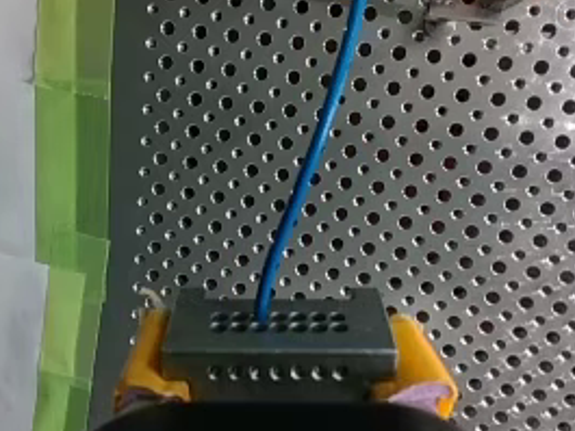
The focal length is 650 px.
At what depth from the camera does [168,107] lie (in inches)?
16.26

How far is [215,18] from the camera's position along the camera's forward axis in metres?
0.401

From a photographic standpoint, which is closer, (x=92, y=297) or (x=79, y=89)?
(x=79, y=89)

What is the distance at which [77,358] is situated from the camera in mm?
460

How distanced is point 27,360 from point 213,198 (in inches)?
7.43

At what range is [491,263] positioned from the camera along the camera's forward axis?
40.9 centimetres

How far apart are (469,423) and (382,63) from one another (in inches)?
9.47

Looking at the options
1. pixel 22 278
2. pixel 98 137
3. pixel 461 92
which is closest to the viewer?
pixel 461 92

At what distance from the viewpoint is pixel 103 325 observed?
45.2 cm

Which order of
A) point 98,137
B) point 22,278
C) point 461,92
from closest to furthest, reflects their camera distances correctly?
point 461,92 → point 98,137 → point 22,278

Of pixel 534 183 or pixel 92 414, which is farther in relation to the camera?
pixel 92 414

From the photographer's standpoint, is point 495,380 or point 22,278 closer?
point 495,380

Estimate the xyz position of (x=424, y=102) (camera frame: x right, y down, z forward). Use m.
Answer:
(0.081, -0.067, 0.394)

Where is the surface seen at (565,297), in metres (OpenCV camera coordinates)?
(0.171, 0.051, 0.408)

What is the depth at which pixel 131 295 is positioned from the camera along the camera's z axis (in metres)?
0.444

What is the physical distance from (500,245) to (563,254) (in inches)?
1.46

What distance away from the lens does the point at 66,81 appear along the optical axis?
1.371ft

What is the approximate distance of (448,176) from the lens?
0.401m

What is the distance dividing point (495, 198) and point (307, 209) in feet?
0.378

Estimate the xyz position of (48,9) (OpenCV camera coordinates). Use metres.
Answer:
(-0.149, -0.128, 0.409)

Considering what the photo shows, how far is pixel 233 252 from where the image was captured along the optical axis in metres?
0.428

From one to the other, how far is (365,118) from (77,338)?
251 millimetres

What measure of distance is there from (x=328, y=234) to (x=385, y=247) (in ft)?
0.120
